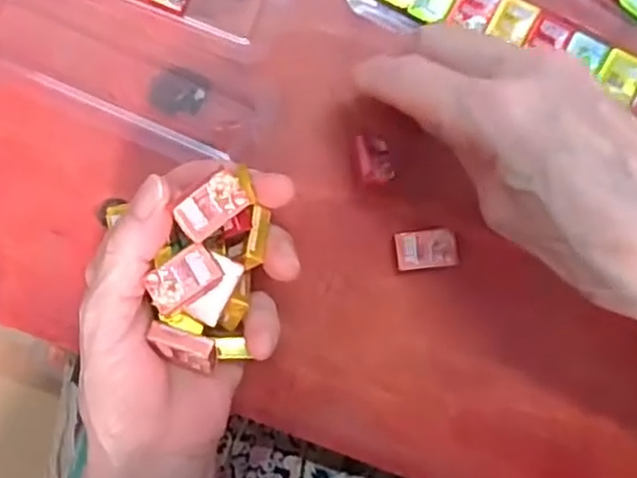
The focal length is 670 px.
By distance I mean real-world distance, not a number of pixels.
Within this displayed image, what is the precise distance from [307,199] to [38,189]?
0.398 ft

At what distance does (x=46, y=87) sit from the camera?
0.28 m

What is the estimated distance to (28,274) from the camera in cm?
29.1

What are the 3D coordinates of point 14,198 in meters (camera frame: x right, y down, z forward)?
(-0.139, -0.018, 0.287)

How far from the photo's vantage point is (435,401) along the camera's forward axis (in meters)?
0.32

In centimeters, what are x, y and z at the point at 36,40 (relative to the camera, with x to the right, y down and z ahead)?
(-12.5, -8.7, 27.6)

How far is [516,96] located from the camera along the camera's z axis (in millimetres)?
215

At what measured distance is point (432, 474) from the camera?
1.071ft

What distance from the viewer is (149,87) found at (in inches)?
11.40

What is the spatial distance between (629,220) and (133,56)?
0.20 m

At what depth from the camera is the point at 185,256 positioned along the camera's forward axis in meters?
0.24

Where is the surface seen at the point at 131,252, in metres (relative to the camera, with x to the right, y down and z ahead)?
(-0.067, 0.005, 0.230)

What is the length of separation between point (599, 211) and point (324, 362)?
0.14 metres

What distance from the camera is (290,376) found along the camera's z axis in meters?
0.31

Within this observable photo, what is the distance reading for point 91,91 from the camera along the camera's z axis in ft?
0.93
